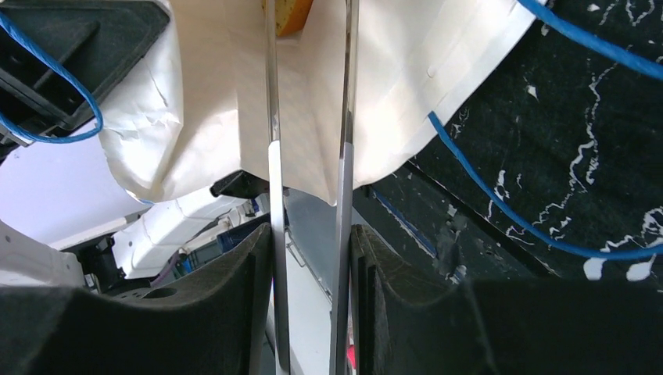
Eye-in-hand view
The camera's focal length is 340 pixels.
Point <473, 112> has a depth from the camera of 21.3 cm.
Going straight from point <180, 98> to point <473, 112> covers 18.3 cm.
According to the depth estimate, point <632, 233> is 15.5 cm from the camera.
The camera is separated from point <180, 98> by 20.8 cm.
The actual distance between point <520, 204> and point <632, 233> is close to 5.8 cm.
